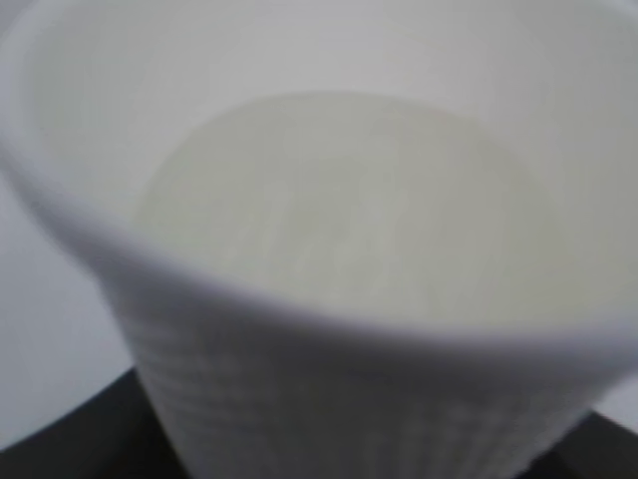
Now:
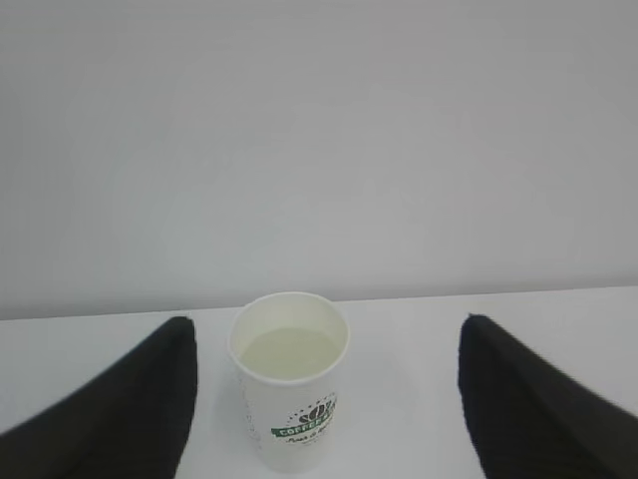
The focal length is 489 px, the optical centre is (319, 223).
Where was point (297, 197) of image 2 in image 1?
out of view
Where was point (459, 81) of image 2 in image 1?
out of view
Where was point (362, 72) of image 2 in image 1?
out of view
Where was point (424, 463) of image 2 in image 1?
out of view
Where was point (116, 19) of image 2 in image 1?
out of view
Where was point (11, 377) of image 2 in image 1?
out of view
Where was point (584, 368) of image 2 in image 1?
out of view
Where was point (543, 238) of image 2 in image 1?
out of view
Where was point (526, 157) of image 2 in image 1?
out of view
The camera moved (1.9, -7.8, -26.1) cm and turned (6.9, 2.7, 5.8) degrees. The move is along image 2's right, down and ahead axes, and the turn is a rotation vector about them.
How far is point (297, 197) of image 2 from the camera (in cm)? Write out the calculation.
In image 1: out of view, so can't triangulate
Depth ≈ 49.9 cm
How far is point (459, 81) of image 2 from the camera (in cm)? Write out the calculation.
In image 1: out of view, so can't triangulate
Depth ≈ 44.3 cm
